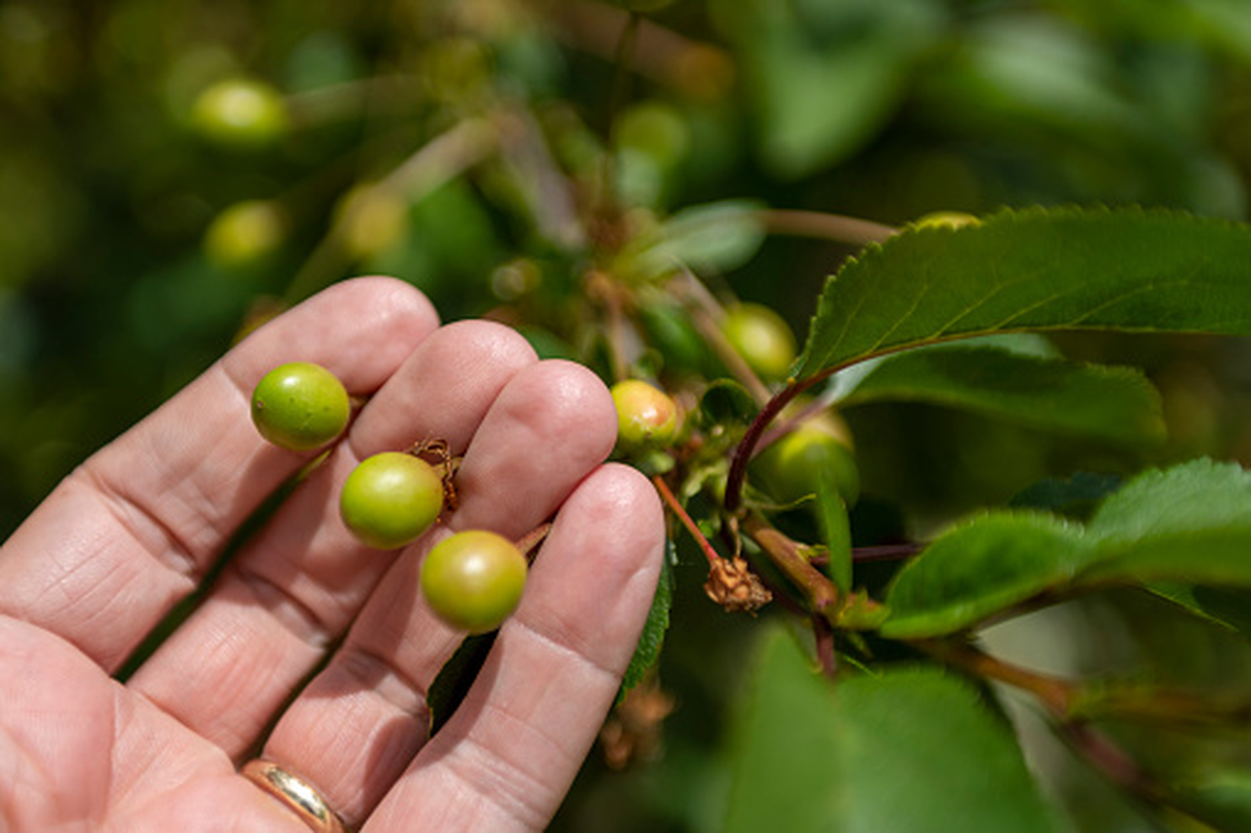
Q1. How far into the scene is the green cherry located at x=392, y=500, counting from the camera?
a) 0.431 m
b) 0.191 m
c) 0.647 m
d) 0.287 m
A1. b

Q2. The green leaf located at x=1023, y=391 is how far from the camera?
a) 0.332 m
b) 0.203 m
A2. b

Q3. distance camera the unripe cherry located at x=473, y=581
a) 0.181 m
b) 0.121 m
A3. a

